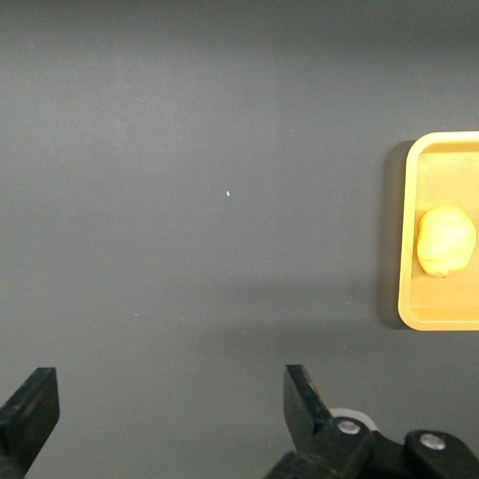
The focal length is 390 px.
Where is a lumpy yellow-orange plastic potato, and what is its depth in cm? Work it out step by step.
Pixel: (446, 243)
Edge pixels: (446, 206), (446, 276)
Apparent size = 276 - 206 = 70 px
Physical size ~ 8.9 cm
Distance = focal length * physical size / apparent size = 390 * 8.9 / 70 = 49.6 cm
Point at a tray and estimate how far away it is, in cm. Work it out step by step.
Pixel: (461, 169)
Edge pixels: (455, 132), (455, 329)
Apparent size = 329 - 132 = 197 px
Physical size ~ 26.1 cm
Distance = focal length * physical size / apparent size = 390 * 26.1 / 197 = 51.7 cm
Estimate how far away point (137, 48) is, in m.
0.518
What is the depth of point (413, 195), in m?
0.501
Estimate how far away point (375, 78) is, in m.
0.510
